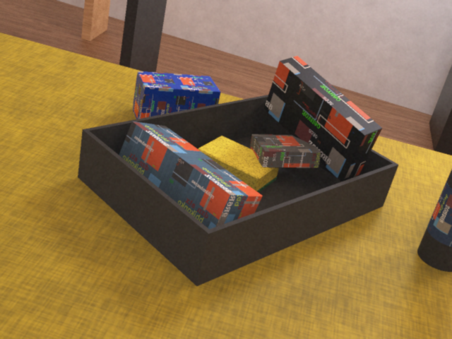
[INFO] distance between the box located at [188, 175] and the sponge located at [240, 162]: 16.6 centimeters
[INFO] depth of the sponge located at [240, 162]: 94.4 centimeters
[INFO] farther target (the box located at [188, 175], the point at [331, 88]): The point at [331, 88]
[INFO] depth of the point at [189, 127]: 98.5 centimeters
[INFO] the point at [66, 14] range from camera: 379.4 centimeters
[INFO] range the point at [370, 224] to the point at [189, 127]: 30.7 centimeters
